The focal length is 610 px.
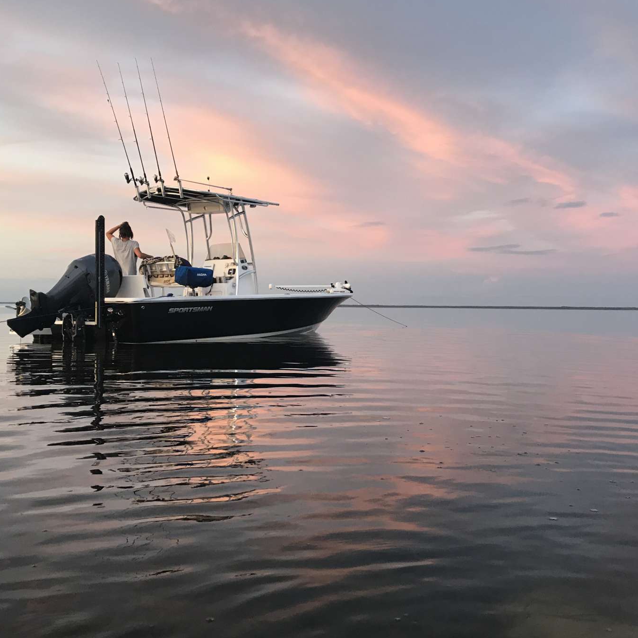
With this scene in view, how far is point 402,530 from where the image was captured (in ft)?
12.6

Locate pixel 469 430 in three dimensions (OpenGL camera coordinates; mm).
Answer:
(1752, -1306, -7129)

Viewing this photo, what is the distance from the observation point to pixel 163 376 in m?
11.5

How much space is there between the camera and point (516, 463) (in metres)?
5.59

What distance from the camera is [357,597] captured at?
291cm

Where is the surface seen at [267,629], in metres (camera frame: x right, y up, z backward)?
(-0.22, -1.33, -2.62)

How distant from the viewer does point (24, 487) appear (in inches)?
177

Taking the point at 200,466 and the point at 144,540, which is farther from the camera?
the point at 200,466

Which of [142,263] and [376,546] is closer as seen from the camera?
[376,546]

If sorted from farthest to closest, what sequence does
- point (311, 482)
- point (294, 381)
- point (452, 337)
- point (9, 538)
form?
point (452, 337)
point (294, 381)
point (311, 482)
point (9, 538)

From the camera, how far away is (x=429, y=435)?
6.81 meters

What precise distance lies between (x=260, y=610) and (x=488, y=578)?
121 cm

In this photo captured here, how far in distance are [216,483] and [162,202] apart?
16.2m

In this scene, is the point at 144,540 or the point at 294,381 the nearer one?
the point at 144,540

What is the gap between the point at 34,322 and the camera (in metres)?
18.9

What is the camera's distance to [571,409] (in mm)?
8823

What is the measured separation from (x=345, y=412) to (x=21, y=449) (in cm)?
400

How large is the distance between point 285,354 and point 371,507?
40.3 ft

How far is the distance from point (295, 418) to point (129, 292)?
12336mm

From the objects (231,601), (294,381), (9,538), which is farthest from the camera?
(294,381)

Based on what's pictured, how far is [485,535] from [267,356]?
40.2 feet

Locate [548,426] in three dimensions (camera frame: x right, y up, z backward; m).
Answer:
(2.83, -1.32, -7.53)

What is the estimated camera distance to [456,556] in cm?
343
